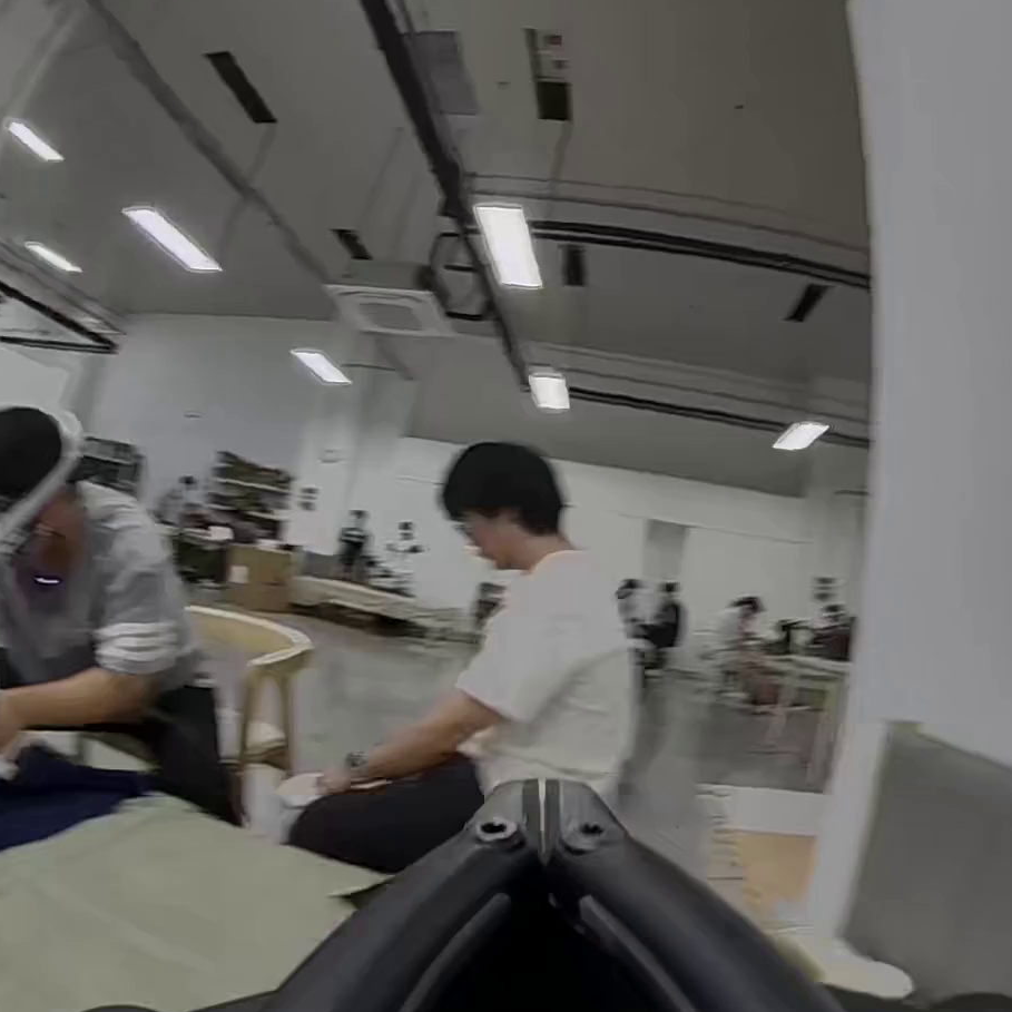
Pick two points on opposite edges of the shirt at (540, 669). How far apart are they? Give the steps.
Actual size ≈ 29.9 cm
Edge pixels: (468, 665), (634, 676)
Size in pixels = sqrt((634 - 468)^2 + (676 - 665)^2) = 166 px
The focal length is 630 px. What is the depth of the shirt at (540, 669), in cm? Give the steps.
Distance = focal length * actual size / size in pixels = 630 * 29.9 / 166 = 113.5 cm
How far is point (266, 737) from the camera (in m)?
1.462
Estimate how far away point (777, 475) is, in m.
8.704
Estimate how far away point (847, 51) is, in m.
3.746
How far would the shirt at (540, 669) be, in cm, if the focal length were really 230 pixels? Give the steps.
Distance = focal length * actual size / size in pixels = 230 * 29.9 / 166 = 41.4 cm
